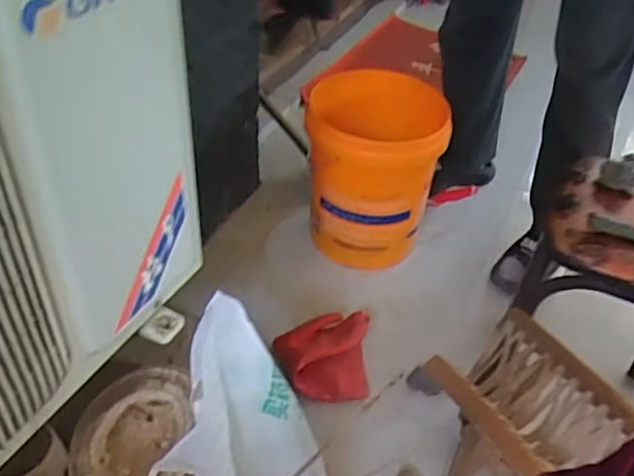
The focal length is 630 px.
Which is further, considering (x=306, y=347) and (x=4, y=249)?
(x=306, y=347)

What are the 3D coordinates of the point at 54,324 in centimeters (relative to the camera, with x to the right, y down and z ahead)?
(-24.9, 8.2, 61.6)

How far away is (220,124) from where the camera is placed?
150.5 centimetres

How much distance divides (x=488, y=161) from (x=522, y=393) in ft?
3.196

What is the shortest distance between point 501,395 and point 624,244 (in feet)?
0.912

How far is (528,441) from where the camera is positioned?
875mm

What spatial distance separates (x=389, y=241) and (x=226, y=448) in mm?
767

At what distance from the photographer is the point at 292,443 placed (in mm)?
854

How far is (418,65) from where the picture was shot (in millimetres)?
2512

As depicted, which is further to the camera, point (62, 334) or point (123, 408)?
point (123, 408)

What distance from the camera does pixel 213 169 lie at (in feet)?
5.046

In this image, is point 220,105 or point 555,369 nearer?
point 555,369

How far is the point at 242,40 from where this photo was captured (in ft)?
4.480

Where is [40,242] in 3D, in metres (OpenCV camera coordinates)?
(-0.240, 0.003, 0.561)

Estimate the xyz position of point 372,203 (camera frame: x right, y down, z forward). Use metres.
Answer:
(0.119, -0.073, 1.339)

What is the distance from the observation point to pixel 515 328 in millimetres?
912

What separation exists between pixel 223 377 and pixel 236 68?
83.4 cm

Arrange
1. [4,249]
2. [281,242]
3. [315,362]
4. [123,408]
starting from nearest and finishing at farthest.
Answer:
[4,249] → [123,408] → [315,362] → [281,242]

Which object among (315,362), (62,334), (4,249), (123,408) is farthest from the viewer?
(315,362)

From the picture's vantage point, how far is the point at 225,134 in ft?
5.006

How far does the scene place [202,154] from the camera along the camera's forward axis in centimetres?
149.4

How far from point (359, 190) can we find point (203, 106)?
0.419 m

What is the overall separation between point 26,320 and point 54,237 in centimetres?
7.9
